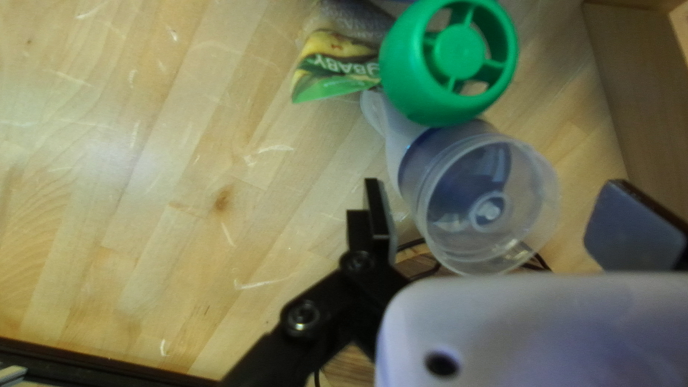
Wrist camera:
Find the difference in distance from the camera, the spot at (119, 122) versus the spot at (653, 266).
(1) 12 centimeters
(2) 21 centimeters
1
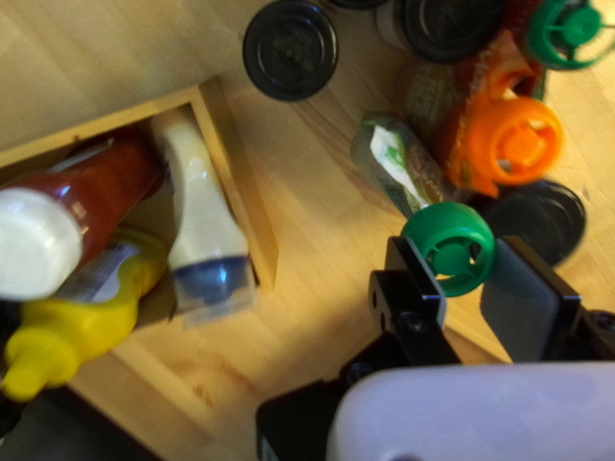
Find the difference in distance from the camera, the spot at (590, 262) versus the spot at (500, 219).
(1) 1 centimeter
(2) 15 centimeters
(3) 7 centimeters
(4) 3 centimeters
2
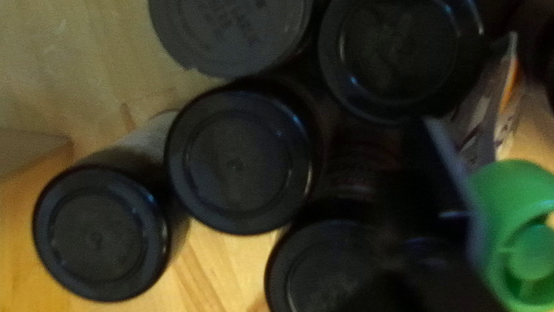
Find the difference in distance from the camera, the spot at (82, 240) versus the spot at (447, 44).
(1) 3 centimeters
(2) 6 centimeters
1
